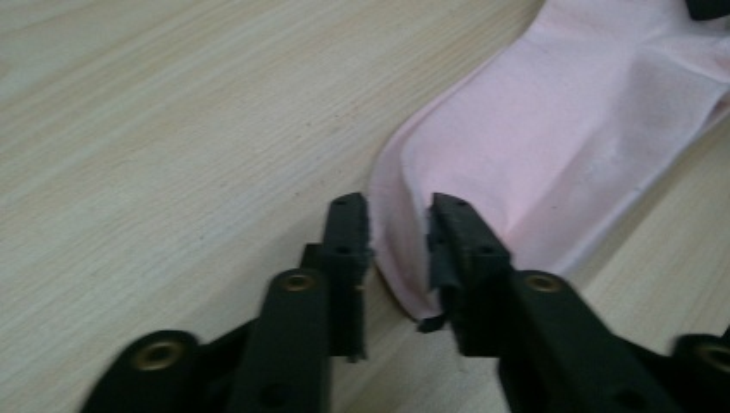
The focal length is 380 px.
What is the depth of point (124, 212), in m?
0.122
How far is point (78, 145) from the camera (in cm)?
12.8
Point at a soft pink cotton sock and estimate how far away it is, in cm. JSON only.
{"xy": [546, 141], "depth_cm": 13.6}
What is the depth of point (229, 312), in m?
0.115
